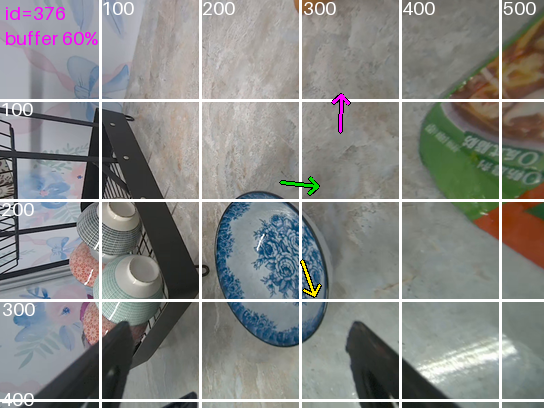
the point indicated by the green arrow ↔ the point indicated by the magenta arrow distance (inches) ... 3.0
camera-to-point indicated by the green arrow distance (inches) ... 8.8
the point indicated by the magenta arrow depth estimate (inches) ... 8.1
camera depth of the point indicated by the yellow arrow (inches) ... 8.0
